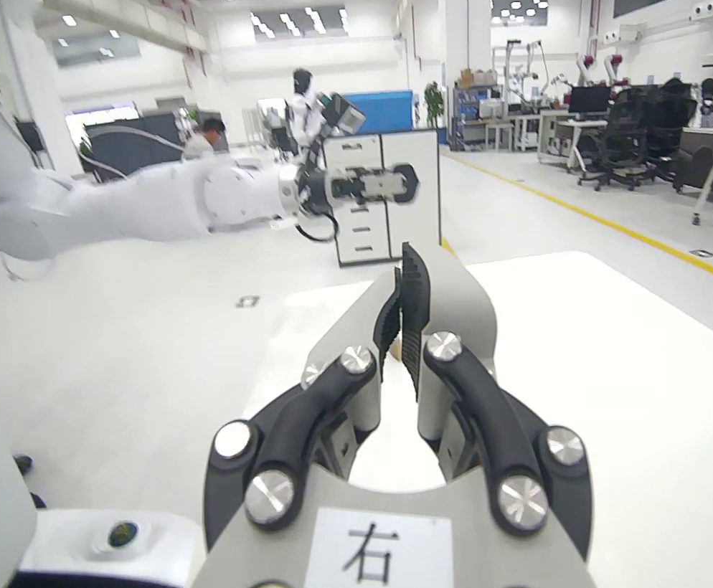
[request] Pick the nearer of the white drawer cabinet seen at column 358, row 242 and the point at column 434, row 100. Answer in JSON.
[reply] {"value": "white drawer cabinet seen at column 358, row 242"}
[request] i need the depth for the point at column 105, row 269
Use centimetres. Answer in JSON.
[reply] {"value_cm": 334.3}
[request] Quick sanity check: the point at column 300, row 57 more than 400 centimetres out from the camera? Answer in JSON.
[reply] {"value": true}
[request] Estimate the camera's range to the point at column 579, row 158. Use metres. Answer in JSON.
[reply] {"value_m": 4.127}
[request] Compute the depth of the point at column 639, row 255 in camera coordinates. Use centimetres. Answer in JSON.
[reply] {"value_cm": 213.4}
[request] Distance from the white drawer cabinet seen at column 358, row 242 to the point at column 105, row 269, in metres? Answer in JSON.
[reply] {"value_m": 2.656}
